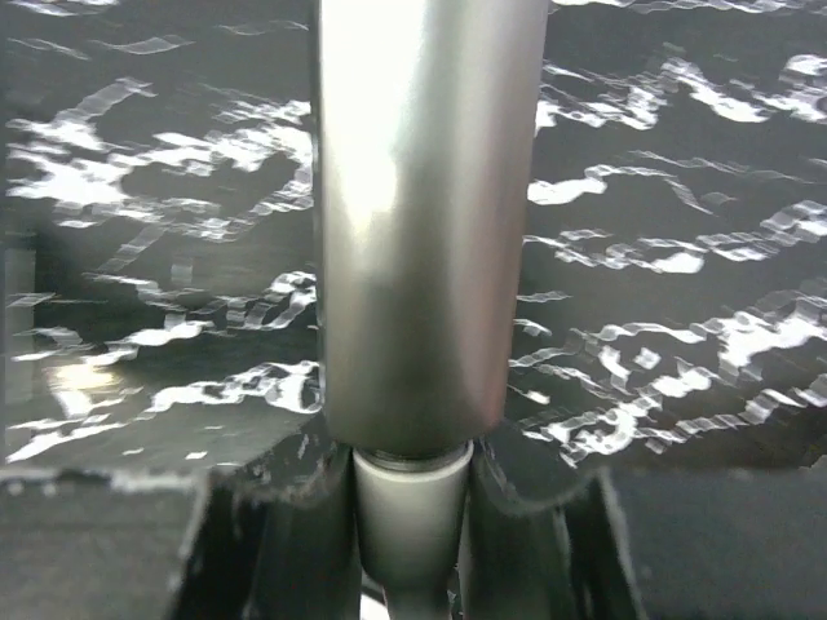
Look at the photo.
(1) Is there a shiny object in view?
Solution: Yes, there is.
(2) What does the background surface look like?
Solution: It is a dark, glossy, marble-like surface with white veins.
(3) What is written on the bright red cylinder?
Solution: The cylinder is silvery grey, not red, and no writing is visible on it.
(4) The spot seen at (427, 220) or the spot seen at (411, 496): which one is nearer the fingertips?
Solution: The spot seen at (411, 496)
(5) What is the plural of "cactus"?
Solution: Cacti or cactuses
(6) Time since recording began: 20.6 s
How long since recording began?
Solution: It has been 20.6 seconds since recording began.
